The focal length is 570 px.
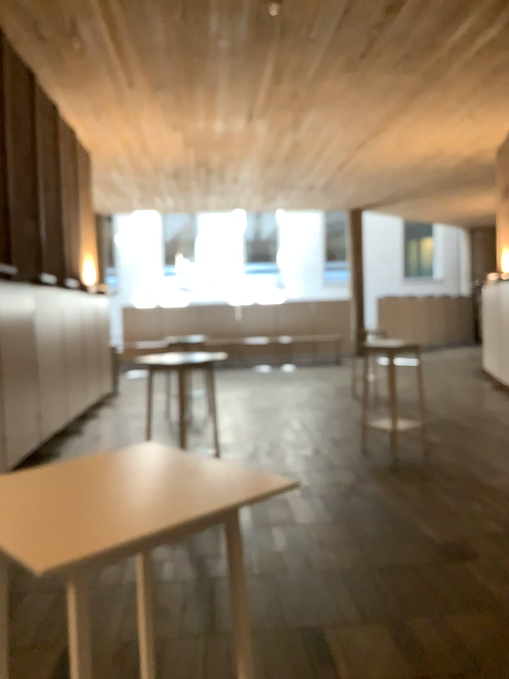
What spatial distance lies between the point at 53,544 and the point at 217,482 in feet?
1.29

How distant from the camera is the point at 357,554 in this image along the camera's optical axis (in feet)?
11.7

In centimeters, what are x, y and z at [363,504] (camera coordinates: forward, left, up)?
(443, -85, -133)

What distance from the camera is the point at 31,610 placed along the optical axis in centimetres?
304

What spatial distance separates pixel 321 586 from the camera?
10.5 feet

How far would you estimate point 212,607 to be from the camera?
9.83 ft

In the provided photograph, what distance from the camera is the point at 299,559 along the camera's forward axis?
353 centimetres

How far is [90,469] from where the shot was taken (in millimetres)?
1380

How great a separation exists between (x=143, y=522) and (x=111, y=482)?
0.25 m

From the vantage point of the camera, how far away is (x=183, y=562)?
11.5 ft

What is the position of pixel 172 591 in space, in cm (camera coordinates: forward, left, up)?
(315, 45, -143)

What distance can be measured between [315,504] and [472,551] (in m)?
1.23

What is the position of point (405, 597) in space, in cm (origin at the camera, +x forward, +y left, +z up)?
(305, -81, -141)

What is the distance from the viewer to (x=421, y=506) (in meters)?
4.36

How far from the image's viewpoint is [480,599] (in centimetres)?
300
